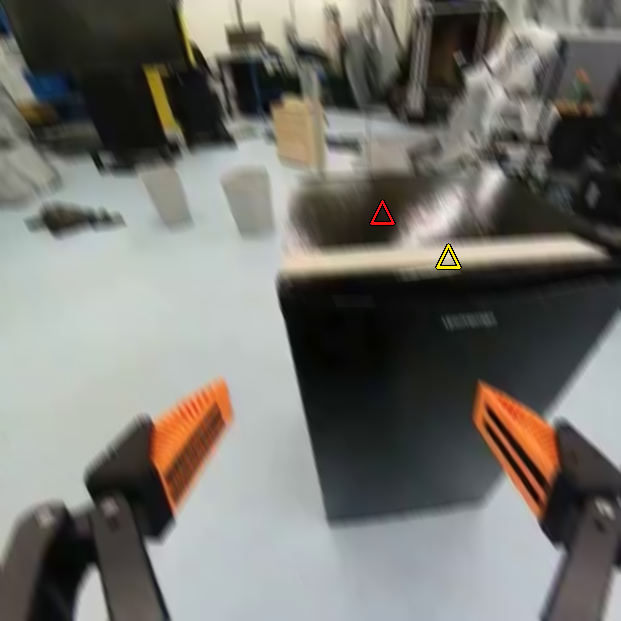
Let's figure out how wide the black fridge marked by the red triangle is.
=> 18.5 inches
